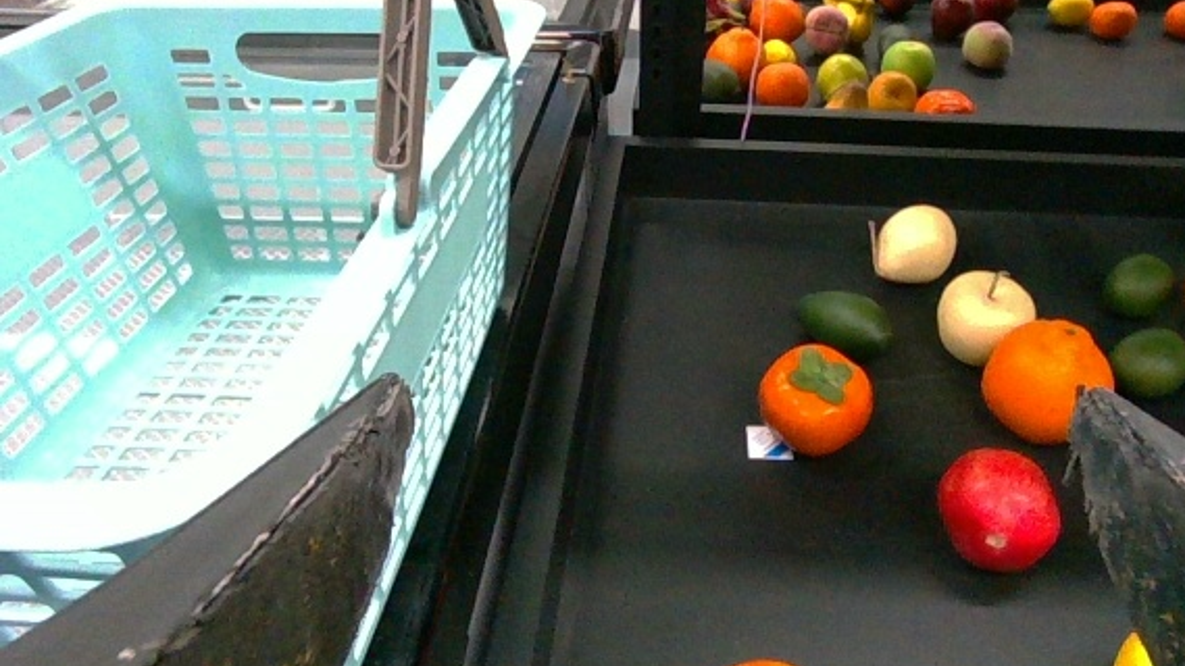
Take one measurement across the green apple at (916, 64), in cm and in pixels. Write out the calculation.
Physical size: about 8.1 cm
Edges: (888, 49), (934, 74)
Size in pixels = sqrt((934 - 888)^2 + (74 - 49)^2) = 52 px
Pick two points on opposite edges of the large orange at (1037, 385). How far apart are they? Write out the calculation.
Physical size: about 9.8 cm
Edges: (1003, 424), (1086, 330)
Size in pixels = sqrt((1086 - 1003)^2 + (424 - 330)^2) = 125 px
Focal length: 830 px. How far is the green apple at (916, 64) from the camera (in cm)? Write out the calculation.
Distance from the camera = focal length * physical size / size in pixels = 830 * 8.1 / 52 = 129.3 cm
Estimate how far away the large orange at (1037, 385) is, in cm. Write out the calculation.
Distance from the camera = focal length * physical size / size in pixels = 830 * 9.8 / 125 = 65.1 cm
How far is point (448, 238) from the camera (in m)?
0.333
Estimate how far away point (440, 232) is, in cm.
30.9
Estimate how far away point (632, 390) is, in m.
0.709
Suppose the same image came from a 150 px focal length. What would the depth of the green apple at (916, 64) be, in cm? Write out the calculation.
Distance from the camera = focal length * physical size / size in pixels = 150 * 8.1 / 52 = 23.4 cm
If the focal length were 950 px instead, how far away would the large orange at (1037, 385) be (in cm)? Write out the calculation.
Distance from the camera = focal length * physical size / size in pixels = 950 * 9.8 / 125 = 74.5 cm
